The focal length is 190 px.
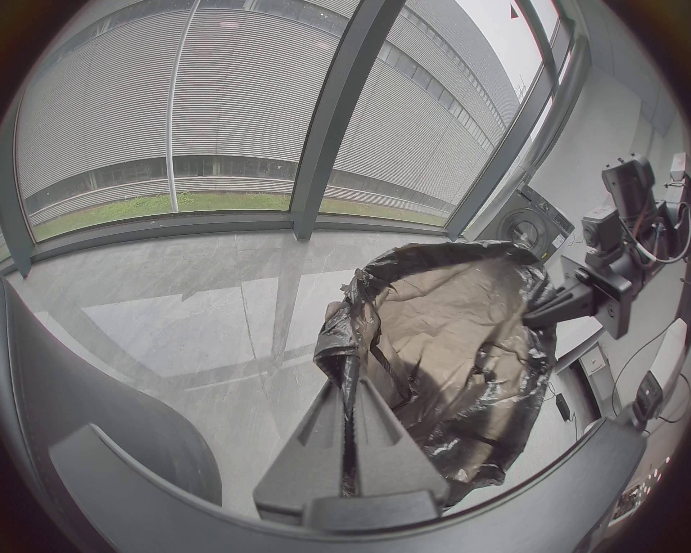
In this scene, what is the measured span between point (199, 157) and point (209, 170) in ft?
0.211

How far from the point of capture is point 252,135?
53.8cm

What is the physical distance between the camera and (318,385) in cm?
45.2

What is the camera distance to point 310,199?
71.0 cm

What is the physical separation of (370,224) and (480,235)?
48.61 inches

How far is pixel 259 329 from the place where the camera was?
0.497m

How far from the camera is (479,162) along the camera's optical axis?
43.93 inches

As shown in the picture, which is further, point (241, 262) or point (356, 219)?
point (356, 219)

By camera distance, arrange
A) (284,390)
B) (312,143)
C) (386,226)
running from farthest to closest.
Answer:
(386,226)
(312,143)
(284,390)

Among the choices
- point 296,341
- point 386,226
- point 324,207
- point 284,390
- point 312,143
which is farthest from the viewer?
point 386,226

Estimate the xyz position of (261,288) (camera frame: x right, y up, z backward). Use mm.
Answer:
(-282, -38, -594)

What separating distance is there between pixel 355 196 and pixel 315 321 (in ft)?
2.374

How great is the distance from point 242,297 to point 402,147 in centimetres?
100.1

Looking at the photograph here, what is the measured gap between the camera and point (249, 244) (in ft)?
2.317

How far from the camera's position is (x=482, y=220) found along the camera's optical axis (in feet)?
5.034

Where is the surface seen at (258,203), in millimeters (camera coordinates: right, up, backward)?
(-403, 339, -776)

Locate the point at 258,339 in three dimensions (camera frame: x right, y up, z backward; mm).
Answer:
(-243, -175, -477)

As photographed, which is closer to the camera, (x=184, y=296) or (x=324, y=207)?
(x=184, y=296)

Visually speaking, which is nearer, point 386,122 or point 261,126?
point 261,126

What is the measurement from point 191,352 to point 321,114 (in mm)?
851

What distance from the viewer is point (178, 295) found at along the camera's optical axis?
456 millimetres

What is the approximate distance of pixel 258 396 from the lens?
0.379 metres

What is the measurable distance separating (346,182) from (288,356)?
82.2 cm
